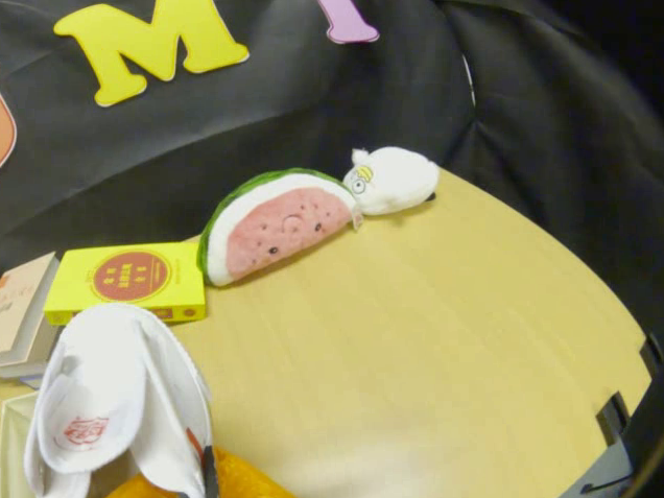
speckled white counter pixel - Not in view
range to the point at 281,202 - 531 mm
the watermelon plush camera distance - 529 mm
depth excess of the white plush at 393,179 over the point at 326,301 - 113 mm
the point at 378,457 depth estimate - 296 mm
